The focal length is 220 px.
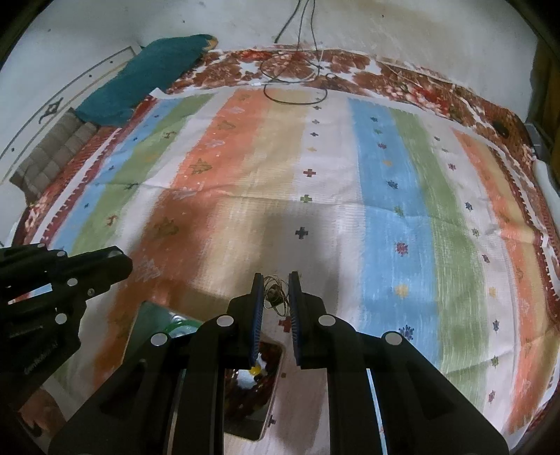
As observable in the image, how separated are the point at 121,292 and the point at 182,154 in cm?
27.6

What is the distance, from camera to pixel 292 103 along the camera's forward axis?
462 millimetres

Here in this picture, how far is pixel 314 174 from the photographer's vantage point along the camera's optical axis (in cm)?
33.1

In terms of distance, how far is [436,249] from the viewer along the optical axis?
25.2 cm

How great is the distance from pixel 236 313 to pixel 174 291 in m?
0.190

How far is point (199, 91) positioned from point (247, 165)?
0.450 m

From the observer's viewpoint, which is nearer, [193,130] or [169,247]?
[169,247]

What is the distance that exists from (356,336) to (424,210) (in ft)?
0.996

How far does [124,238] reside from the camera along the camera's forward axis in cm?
27.4

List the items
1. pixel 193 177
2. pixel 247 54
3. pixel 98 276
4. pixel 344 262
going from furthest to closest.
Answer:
pixel 247 54, pixel 193 177, pixel 344 262, pixel 98 276

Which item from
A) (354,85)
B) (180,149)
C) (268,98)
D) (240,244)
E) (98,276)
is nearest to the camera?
(98,276)

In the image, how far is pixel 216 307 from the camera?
229mm

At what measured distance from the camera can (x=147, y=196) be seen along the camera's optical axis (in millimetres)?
317

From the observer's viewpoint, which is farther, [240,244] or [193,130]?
[193,130]

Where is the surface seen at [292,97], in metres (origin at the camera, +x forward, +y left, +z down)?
(0.482, -0.034, -0.340)

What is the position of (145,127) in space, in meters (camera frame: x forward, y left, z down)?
(0.465, 0.371, -0.281)

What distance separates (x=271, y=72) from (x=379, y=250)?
0.652 meters

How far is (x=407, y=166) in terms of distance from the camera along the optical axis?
0.341m

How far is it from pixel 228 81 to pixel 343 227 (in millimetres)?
629

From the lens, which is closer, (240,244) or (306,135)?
(240,244)

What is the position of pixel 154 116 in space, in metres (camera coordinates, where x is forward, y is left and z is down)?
(0.501, 0.373, -0.339)

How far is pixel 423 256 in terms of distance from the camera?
0.812 ft

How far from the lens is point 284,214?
0.959ft
